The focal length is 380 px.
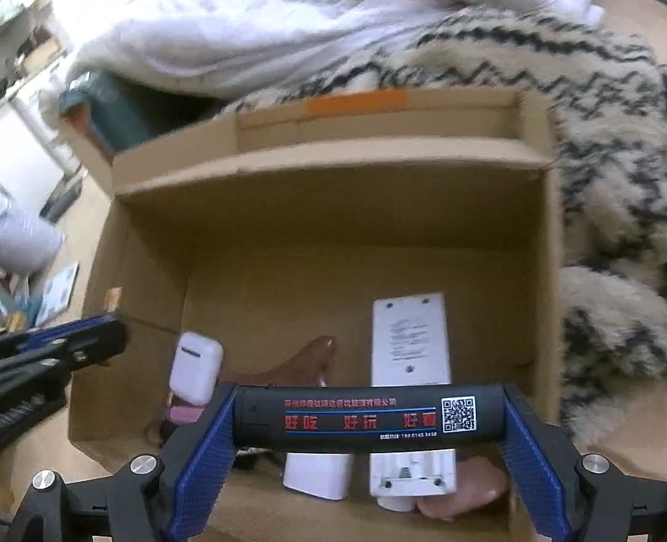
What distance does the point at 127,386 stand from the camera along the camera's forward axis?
257 mm

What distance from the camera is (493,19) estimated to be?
0.328 m

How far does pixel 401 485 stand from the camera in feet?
0.556

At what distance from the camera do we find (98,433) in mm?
222

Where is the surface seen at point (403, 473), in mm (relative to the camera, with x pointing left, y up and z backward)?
(-35, -104, -173)

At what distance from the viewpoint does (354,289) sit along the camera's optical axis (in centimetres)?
26.7

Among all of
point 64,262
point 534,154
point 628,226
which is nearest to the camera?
point 534,154

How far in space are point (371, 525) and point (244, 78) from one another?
0.559 metres

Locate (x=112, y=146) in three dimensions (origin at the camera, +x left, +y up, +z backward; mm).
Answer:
(349, 195, -495)

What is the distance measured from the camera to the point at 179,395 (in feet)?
0.897

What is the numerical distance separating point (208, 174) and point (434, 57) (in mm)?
282

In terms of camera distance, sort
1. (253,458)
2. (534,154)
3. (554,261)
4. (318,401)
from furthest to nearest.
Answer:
(253,458) > (534,154) > (554,261) > (318,401)

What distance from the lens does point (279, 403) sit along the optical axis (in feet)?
0.322

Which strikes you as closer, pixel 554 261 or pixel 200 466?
pixel 200 466

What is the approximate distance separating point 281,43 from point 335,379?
1.529ft

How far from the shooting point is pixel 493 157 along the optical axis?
0.152 metres

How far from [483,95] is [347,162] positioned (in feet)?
0.649

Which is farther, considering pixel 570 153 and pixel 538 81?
pixel 538 81

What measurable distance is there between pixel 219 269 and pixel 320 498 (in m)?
0.202

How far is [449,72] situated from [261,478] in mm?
404

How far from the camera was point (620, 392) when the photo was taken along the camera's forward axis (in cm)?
18.1

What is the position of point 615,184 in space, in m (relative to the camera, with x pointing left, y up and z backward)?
(-0.188, 0.062, -0.198)

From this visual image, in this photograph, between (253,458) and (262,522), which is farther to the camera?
(253,458)
